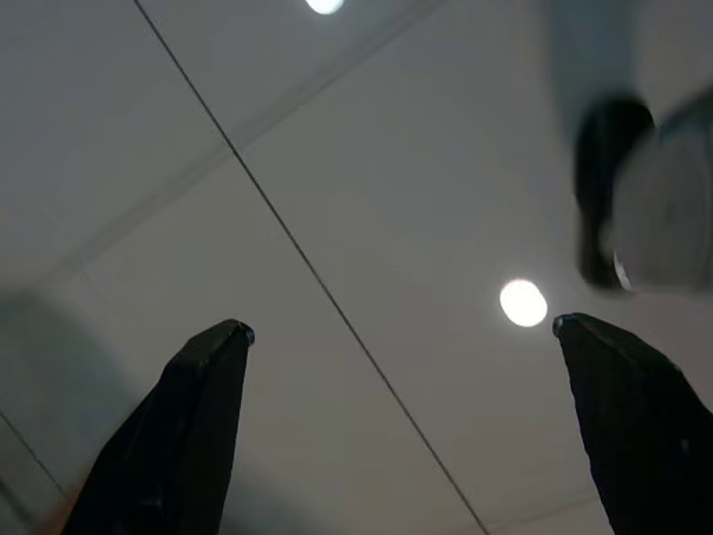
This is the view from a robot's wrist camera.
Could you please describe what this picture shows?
The picture shows two dark gripper fingers above a shiny grey surface with thin dark seams and bright round light reflections, while a blurry black and pale grey object appears at the upper right.

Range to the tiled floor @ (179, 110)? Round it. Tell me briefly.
Close to 67 cm.

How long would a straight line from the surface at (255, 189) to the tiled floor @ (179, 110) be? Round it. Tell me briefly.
~13 cm

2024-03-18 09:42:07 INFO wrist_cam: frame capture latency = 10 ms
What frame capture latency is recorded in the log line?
The recorded frame capture latency is 10 ms.

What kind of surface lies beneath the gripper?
The surface is a smooth, glossy grey floor that appears to be tiled.

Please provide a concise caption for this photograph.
Two dark gripper fingers extend over a glossy grey tiled surface.

